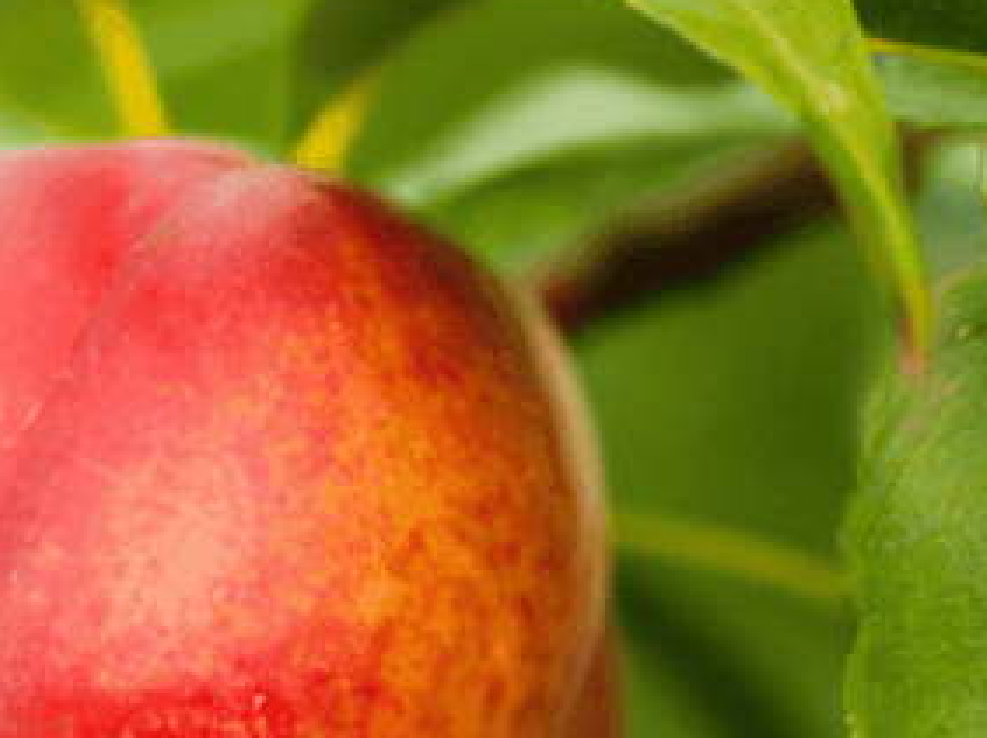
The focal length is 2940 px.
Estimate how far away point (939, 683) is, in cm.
15.0
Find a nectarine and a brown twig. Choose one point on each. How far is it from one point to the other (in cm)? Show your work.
Nectarine: at (71, 697), depth ≈ 14.7 cm
Brown twig: at (694, 232), depth ≈ 19.1 cm
Difference in the image plane ≈ 4.9 cm
Depth difference = 19.1 − 14.7 = 4.4 cm
Distance = √(difference in the image plane² + depth difference²) = √(4.9² + 4.4²) = 6.6 cm
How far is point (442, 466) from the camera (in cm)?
15.3
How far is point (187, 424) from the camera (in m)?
0.15
